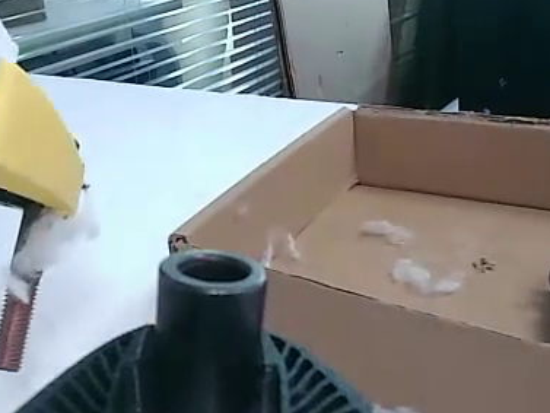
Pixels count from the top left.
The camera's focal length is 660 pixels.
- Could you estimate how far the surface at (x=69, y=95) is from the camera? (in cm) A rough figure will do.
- ~58 centimetres.
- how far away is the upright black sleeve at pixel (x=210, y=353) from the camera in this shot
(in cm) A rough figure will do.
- ~11 centimetres.
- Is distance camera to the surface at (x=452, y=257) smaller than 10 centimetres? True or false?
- False.
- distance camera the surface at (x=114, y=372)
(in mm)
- ~110 millimetres.
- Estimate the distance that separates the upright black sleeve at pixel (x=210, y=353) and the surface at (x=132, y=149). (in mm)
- ~356 millimetres.
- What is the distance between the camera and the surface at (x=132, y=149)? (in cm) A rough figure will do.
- ~45 centimetres.
